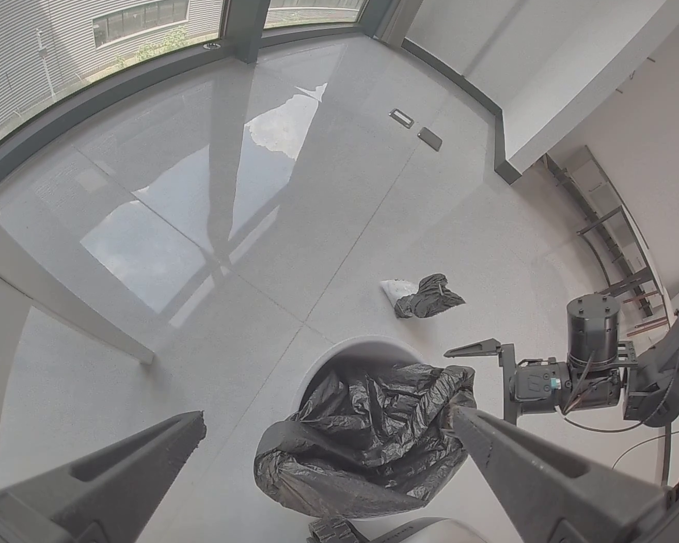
camera to the surface at (x=268, y=292) distance pls
55.0 cm
Range to the surface at (x=434, y=340)?
66.8 cm
Q: distance between the surface at (x=487, y=386) and the surface at (x=214, y=459)?
71.2 cm
